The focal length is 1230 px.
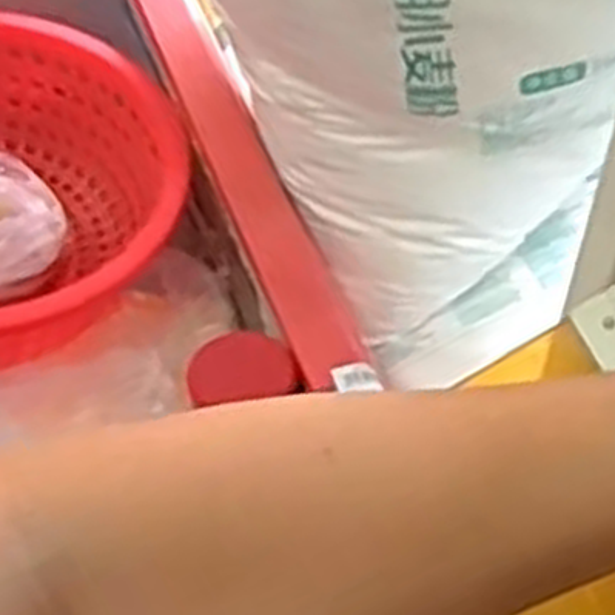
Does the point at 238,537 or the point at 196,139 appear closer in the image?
the point at 238,537

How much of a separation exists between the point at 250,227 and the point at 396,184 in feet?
0.337

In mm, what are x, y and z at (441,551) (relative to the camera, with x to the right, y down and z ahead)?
(31, 57, 287)

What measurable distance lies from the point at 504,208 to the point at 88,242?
35.5cm

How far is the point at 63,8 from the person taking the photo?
3.386ft

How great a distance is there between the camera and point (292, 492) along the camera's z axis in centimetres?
28.3

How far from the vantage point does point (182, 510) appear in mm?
276

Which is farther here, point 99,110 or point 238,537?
point 99,110

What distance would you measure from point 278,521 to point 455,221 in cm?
55.6

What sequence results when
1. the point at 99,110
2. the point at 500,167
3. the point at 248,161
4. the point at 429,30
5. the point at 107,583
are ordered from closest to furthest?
the point at 107,583 → the point at 429,30 → the point at 500,167 → the point at 248,161 → the point at 99,110

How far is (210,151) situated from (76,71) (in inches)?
6.47

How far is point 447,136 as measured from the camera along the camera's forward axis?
30.66 inches

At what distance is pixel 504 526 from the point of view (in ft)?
0.955

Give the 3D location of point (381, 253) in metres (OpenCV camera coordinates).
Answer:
(0.049, -0.036, 0.841)

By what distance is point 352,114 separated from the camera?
0.774 metres

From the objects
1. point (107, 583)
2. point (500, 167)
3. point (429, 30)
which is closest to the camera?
point (107, 583)

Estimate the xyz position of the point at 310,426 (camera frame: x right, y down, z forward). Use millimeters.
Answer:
(1, 28, 291)

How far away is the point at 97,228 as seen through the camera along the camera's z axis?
3.305ft

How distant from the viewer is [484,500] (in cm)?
29.1

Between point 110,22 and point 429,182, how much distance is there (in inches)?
14.86

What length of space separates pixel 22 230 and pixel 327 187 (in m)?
0.208

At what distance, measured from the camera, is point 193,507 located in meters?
0.277
